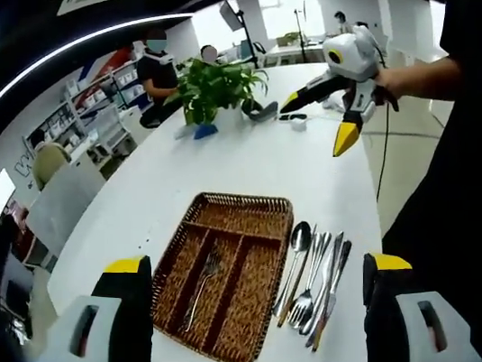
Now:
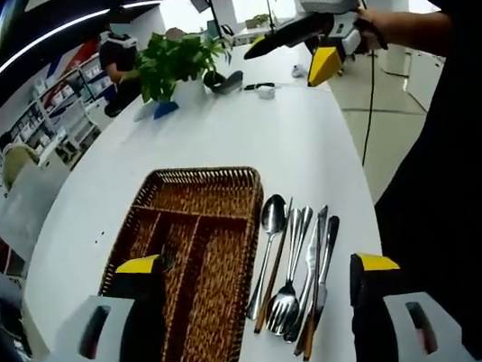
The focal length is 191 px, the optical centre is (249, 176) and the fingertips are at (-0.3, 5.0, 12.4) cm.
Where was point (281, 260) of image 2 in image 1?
[303, 272]
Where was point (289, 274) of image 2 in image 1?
[309, 283]
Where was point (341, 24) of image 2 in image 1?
[362, 95]
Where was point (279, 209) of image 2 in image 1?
[306, 234]
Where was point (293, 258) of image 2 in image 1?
[313, 271]
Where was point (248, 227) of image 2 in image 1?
[281, 246]
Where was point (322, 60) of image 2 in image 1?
[344, 136]
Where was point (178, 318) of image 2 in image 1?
[219, 312]
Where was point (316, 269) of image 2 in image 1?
[329, 280]
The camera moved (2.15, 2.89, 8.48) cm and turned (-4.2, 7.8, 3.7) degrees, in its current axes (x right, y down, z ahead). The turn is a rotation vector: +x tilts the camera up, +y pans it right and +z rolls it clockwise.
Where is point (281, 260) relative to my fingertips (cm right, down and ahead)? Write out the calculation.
Same point in image 1: (303, 272)
Lens distortion: too large to triangulate
Depth by eye ≈ 26.4 cm
Right of the camera ≈ 4.8 cm
Down from the camera ≈ 12.5 cm
From the fingertips = (right, down, depth) − fingertips = (4.8, 12.5, 26.4) − (-0.3, 5.0, 12.4) = (5.1, 7.5, 14.0) cm
If I closed now, would that point be between the fingertips? no
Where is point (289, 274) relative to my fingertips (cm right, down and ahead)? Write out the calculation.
Same point in image 1: (309, 283)
Lens distortion: too large to triangulate
Depth by eye ≈ 24.7 cm
Right of the camera ≈ 5.8 cm
Down from the camera ≈ 14.2 cm
From the fingertips = (right, down, depth) − fingertips = (5.8, 14.2, 24.7) − (-0.3, 5.0, 12.4) = (6.1, 9.2, 12.3) cm
If I closed now, would that point be between the fingertips? no
